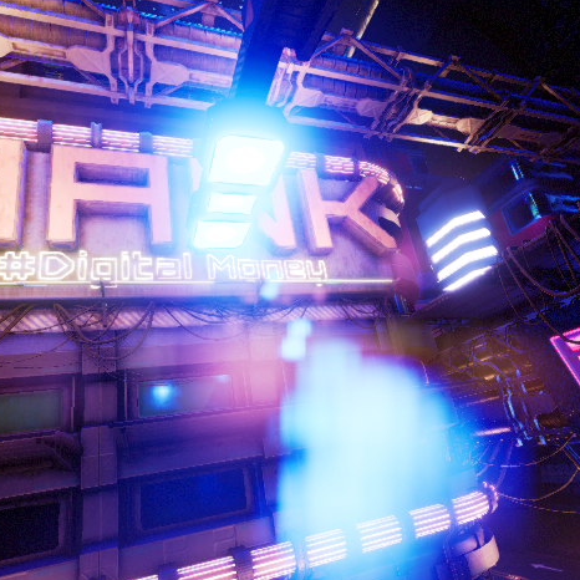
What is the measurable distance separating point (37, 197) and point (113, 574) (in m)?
10.5

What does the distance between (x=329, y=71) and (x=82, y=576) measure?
54.3ft

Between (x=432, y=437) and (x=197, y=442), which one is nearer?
(x=197, y=442)

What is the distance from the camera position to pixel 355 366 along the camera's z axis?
15087 millimetres

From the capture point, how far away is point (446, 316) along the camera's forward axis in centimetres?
1581

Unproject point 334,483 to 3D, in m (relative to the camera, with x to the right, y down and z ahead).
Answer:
(1.46, 6.45, 12.97)

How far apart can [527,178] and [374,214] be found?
131ft

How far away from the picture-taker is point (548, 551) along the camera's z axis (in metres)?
34.9

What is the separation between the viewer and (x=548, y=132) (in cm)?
1940

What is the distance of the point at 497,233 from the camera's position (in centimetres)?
4949

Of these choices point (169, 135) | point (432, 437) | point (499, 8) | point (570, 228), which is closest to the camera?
point (570, 228)

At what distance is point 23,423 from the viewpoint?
35.5ft

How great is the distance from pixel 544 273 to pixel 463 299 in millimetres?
2510

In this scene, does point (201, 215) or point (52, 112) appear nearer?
point (201, 215)

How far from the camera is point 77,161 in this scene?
12060 millimetres

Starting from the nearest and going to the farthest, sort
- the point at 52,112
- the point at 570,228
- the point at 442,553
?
the point at 570,228
the point at 442,553
the point at 52,112

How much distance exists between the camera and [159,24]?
39.8 ft

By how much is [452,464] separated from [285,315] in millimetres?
8675

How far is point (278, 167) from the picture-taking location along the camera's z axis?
1.39 metres

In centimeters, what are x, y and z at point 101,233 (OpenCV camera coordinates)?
(-572, -168, 1204)

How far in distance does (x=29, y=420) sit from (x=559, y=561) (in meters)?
41.4

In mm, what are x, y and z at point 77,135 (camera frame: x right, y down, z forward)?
(-7121, -5156, 13460)
